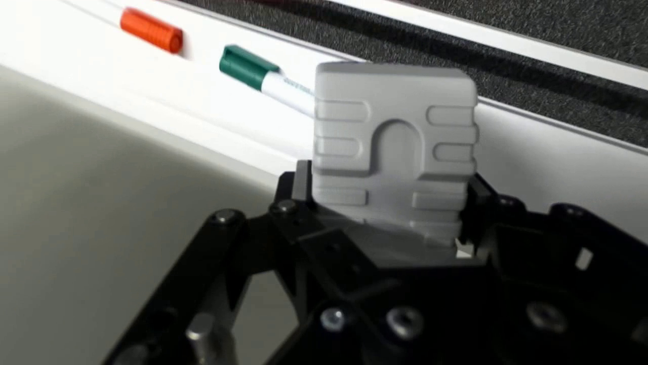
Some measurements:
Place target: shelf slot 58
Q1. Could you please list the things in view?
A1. Black gripper, grey ridged block, orange-capped marker, green-capped marker, white ledge

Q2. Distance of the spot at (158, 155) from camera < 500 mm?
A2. yep

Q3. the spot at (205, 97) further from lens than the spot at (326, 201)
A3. yep

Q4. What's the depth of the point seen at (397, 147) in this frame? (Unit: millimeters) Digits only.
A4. 135

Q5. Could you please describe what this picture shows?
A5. A black gripper with a light grey ridged block is seen close up beside a white ledge where markers with orange and green caps are lying.

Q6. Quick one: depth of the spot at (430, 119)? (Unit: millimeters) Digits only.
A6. 130

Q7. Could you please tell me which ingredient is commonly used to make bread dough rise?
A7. Yeast

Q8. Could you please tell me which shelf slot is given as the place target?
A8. The place target is shelf slot 58.

